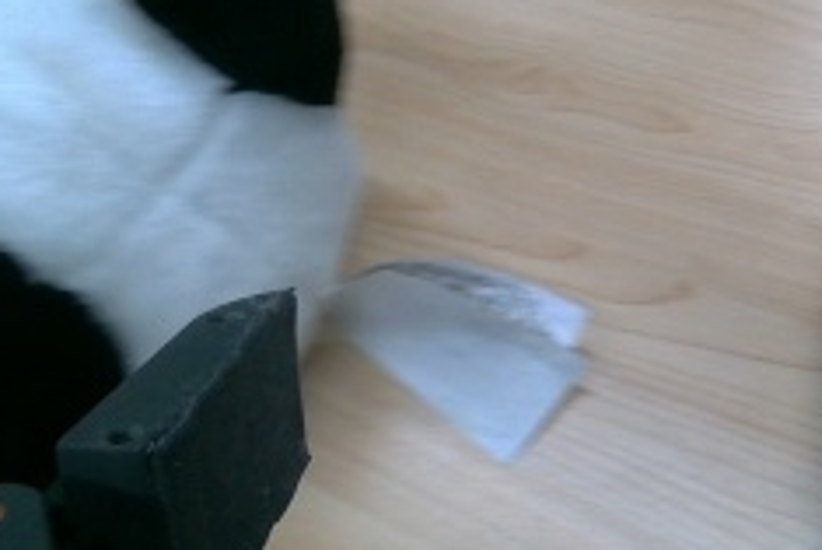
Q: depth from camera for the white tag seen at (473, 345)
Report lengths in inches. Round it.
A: Around 8 in
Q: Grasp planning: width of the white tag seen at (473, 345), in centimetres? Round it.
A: Around 4 cm
